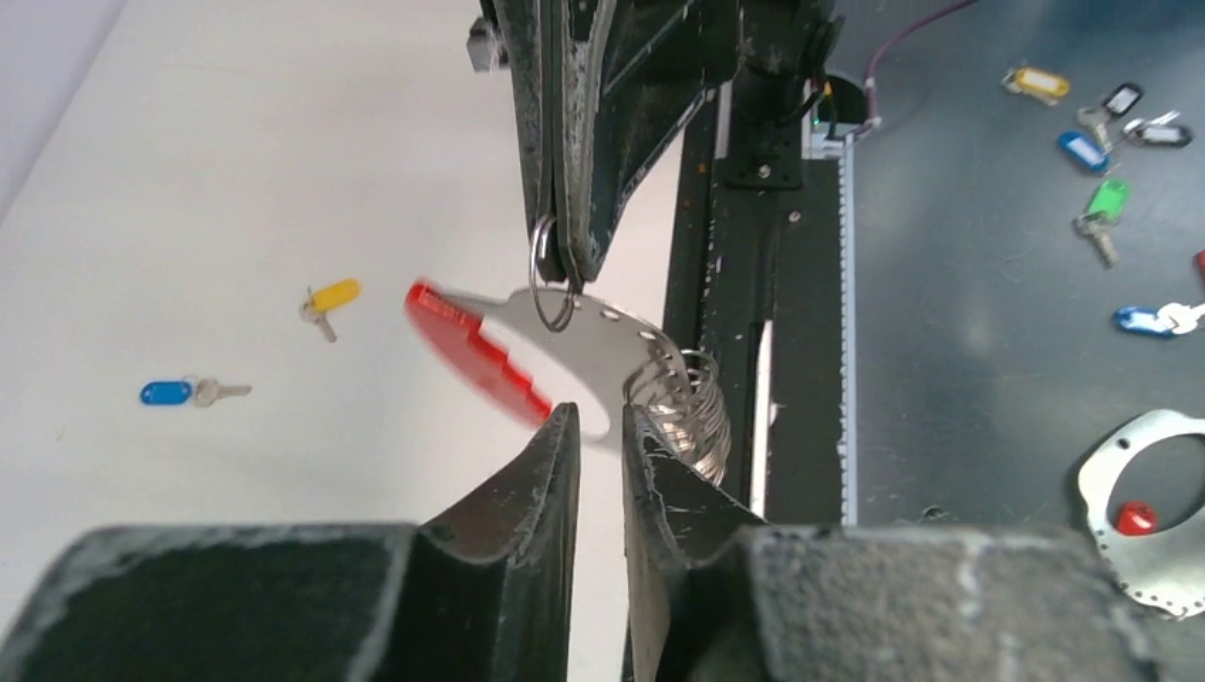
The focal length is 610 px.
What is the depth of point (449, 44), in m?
0.680
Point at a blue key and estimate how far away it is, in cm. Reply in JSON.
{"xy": [161, 391], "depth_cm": 54.9}
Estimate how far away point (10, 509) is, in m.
0.523
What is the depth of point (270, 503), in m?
0.507
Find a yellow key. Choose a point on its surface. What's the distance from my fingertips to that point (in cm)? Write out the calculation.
Where the fingertips would meet: at (599, 416), depth: about 14.9 cm
Yellow key: at (337, 294), depth: about 57.2 cm
Ahead = object depth - fingertip depth = 57.2 - 14.9 = 42.3 cm
Right of the fingertips: about -25.0 cm
Down from the fingertips: about -6.3 cm
Straight-line distance = sqrt(ahead^2 + right^2 + down^2) = sqrt(42.3^2 + (-25.0)^2 + (-6.3)^2) = 49.5 cm
